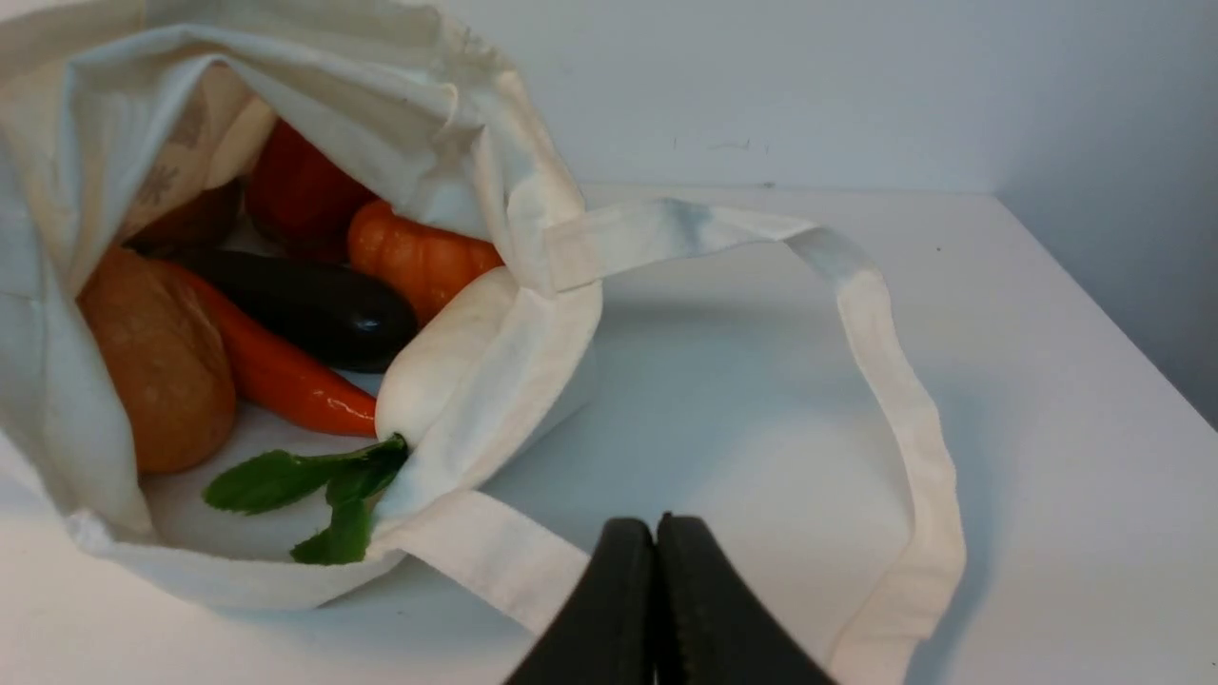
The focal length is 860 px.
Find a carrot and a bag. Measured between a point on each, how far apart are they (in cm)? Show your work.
Carrot: at (285, 381), depth ~ 32.6 cm
Bag: at (149, 84), depth ~ 27.5 cm
Gap in the image plane ~ 9.9 cm
Depth gap = 32.6 - 27.5 = 5.1 cm
Total distance = sqrt(gap in the image plane**2 + depth gap**2) = sqrt(9.9**2 + 5.1**2) = 11.1 cm
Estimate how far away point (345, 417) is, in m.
0.323
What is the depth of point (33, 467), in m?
0.223
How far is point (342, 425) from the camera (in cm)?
32.4
